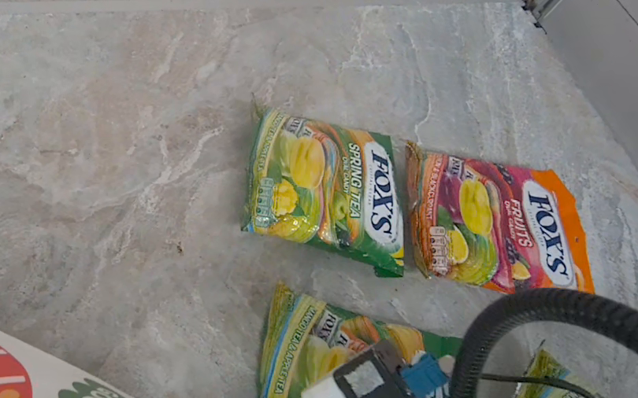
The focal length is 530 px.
From where the picture was taken, the surface at 33,340 is about 354 millimeters away.
Looking through the camera, the surface at 484,247 is about 519 millimeters away.
Of the surface at 17,207 and the surface at 454,177, the camera is farther from the surface at 454,177.
Of the surface at 426,175 and the surface at 20,157, the lower depth value goes to the surface at 20,157.
The z-distance from the camera to the surface at 207,211 is 465 millimeters.
Going straight from the surface at 454,177 to the surface at 33,340 covers 388 millimeters.
The Euclidean distance from the surface at 484,247 to the surface at 426,175 measures 71 millimeters.
